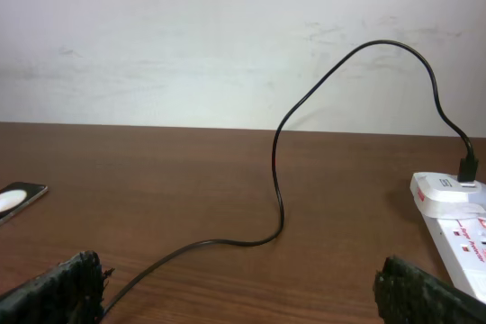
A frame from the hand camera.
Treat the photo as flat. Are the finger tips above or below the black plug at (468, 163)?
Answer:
The finger tips appear below the black plug at (468, 163) in the photo.
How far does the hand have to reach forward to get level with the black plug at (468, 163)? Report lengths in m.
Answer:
0.211m along the approach axis.
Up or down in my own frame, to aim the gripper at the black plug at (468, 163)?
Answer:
Shift down.
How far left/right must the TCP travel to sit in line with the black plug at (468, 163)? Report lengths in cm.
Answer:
Estimate: 24.0cm to the right.
